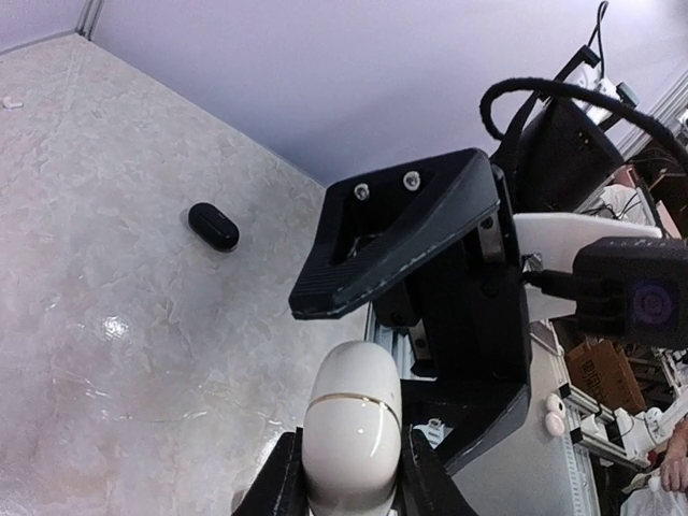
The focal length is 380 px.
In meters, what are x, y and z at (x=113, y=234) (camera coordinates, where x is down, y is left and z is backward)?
(-0.024, 0.235, -0.336)

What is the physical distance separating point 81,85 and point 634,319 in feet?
2.180

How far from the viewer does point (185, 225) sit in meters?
0.407

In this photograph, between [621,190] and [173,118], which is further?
[621,190]

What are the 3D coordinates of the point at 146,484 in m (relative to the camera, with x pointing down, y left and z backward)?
(0.165, 0.145, -0.218)

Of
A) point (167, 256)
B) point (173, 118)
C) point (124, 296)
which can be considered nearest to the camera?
point (124, 296)

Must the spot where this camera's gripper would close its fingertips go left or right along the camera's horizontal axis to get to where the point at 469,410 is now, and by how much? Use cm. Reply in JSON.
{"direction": "right", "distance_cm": 4.9}

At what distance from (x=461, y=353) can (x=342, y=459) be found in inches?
3.96

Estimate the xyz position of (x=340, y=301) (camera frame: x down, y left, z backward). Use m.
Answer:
(0.010, 0.001, -0.092)

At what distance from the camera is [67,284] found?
0.897 feet

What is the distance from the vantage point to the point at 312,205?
23.30 inches

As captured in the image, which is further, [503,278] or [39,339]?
[39,339]

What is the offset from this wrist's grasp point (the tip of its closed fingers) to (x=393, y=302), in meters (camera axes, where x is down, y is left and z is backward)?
(-0.032, -0.020, -0.068)

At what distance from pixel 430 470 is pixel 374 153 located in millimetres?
662

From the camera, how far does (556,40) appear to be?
507 millimetres

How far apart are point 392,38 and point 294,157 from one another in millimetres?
292

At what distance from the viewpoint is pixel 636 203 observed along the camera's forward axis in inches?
25.72

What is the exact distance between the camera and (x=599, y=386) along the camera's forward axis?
85.23 inches

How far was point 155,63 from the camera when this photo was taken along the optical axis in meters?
0.618

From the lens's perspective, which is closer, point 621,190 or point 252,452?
point 252,452

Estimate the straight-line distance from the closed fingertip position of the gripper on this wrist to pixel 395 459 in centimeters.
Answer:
2.2

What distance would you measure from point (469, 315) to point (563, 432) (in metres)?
0.656

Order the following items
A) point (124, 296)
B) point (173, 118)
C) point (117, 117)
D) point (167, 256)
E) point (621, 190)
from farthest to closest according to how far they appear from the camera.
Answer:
point (621, 190)
point (173, 118)
point (117, 117)
point (167, 256)
point (124, 296)

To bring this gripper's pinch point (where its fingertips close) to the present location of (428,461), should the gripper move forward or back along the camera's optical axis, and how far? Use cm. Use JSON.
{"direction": "back", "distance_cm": 1.9}

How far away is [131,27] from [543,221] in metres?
0.797

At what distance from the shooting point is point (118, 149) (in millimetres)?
412

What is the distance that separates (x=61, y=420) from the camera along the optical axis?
20.6 centimetres
